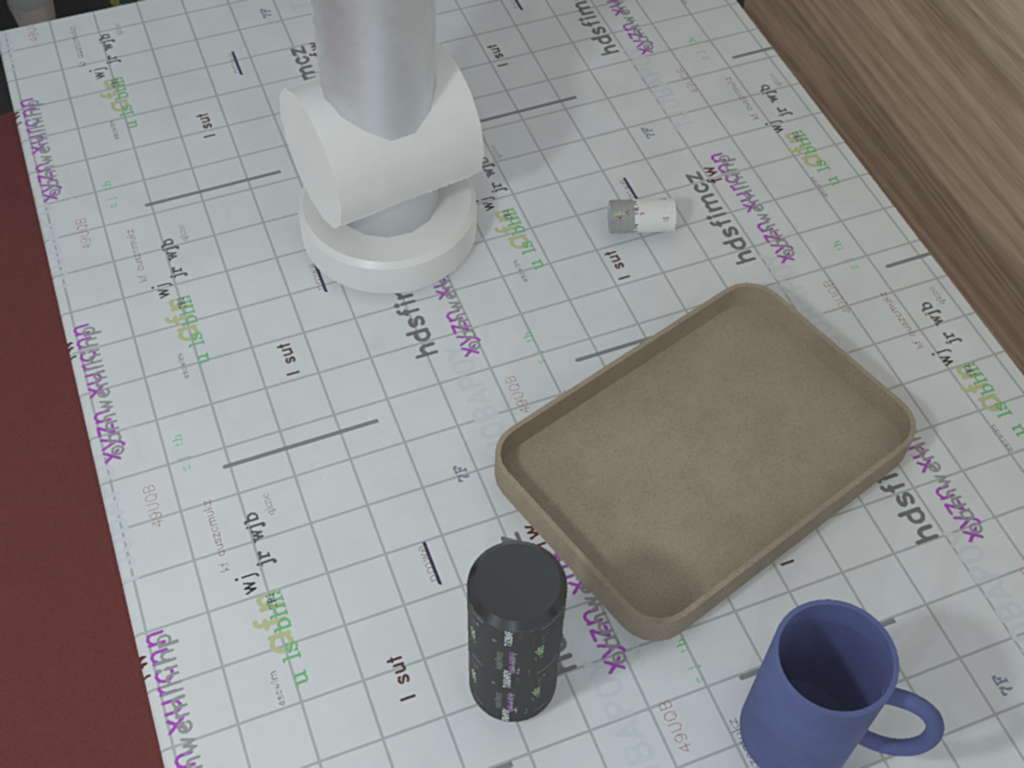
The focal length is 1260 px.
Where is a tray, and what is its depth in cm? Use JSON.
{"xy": [701, 457], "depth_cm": 86.2}
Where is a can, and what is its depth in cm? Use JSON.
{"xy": [515, 629], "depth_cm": 64.7}
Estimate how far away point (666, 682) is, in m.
0.770
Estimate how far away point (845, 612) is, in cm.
68.8
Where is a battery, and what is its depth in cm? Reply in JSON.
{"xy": [641, 215], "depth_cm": 96.6}
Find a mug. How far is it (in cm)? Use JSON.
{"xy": [831, 677], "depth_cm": 74.7}
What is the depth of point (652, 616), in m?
0.792
